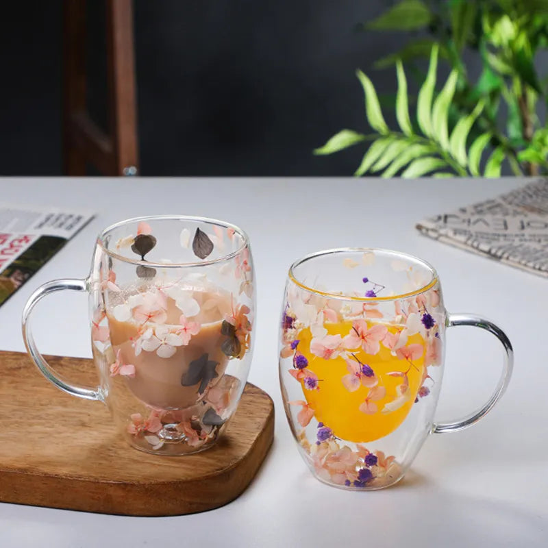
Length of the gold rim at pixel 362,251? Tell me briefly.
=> close to 7.6 centimeters
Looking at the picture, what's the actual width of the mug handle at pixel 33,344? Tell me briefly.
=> That'd be about 4.4 centimeters.
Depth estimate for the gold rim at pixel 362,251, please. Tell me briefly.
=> 73.2 centimeters, roughly.
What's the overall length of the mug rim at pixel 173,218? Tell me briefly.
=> It comes to about 8.0 centimeters.
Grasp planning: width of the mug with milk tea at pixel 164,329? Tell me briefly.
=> Maybe 12.2 centimeters.
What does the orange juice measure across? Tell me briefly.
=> I'd put it at 6.0 centimeters.
